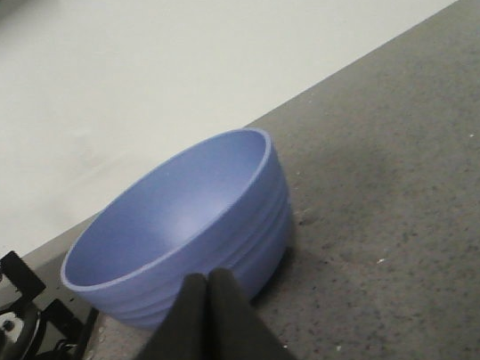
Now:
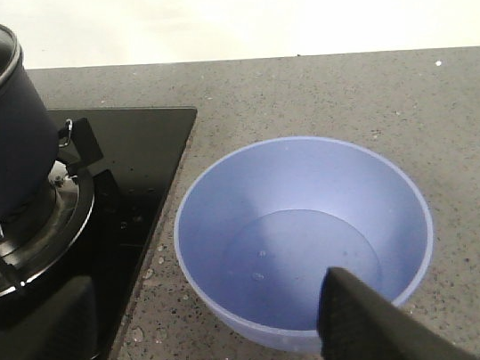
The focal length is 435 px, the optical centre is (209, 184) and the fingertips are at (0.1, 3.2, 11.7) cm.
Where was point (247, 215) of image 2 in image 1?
[162, 251]
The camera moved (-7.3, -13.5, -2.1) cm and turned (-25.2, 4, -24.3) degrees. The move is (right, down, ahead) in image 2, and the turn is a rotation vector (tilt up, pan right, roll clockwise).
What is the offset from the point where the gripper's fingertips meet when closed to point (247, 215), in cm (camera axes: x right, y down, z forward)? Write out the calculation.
In image 1: (162, 251)
Lens distortion: small
Corrected for the turn = (162, 251) rotated by (25.2, -4, 24.3) degrees = (146, 27)
Shift in y = 27 - 215 = -188 px
Pixels from centre = 27 - 184 = -157 px
Depth = (focal length * move down - pixels from centre * move ahead) / shift = (435 * (-13.5) - (-157) * (-2.1)) / (-188) = (-5872.5 - 329.7) / (-188) = -6202.2 / (-188) = 33.0 cm
Right of the camera = (x - centre x) * depth / focal length = (247 - 209) * 33.0 / 435 = 2.9 cm
Down from the camera = (y - centre y) * depth / focal length = (215 - 184) * 33.0 / 435 = 2.4 cm
From the fingertips = (right, down, depth) - fingertips = (2.9, 2.4, 33.0) - (0.1, 3.2, 11.7) = (2.8, -0.8, 21.3) cm
If I closed now, would that point be between the fingertips? no
